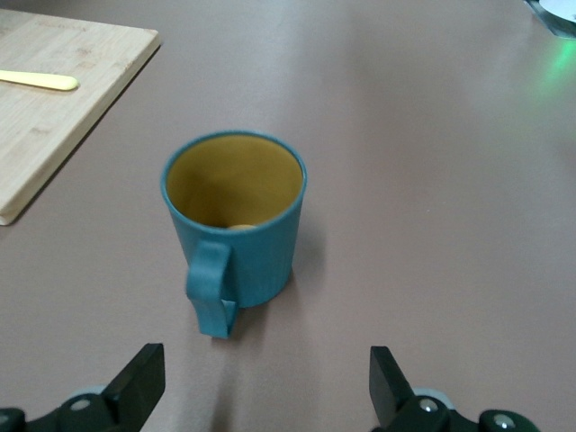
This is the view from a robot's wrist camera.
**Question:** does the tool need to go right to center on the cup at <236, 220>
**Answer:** No

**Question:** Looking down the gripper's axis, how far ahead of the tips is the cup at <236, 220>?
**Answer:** Roughly 11.7 centimeters ahead of the tips.

